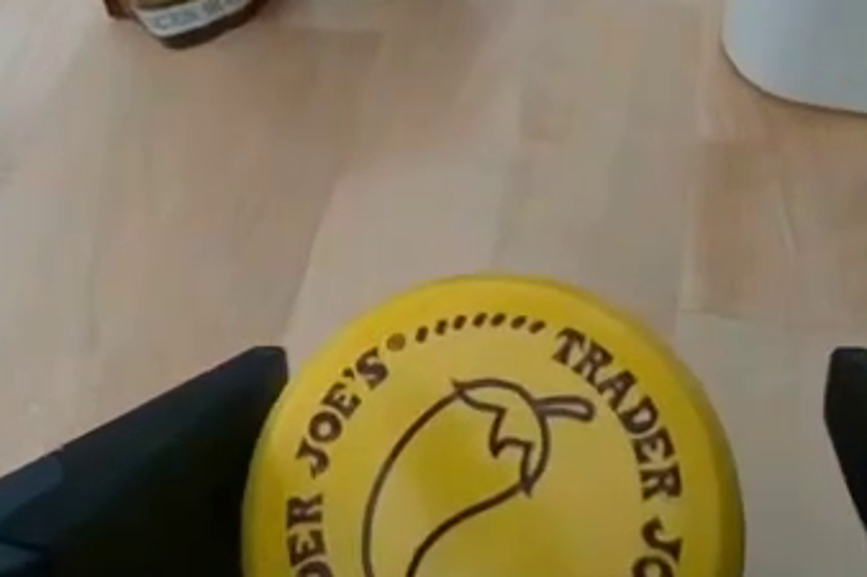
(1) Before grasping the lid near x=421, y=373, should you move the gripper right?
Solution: No
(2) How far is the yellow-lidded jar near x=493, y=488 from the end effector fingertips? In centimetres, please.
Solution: Distance is 3.6 centimetres.
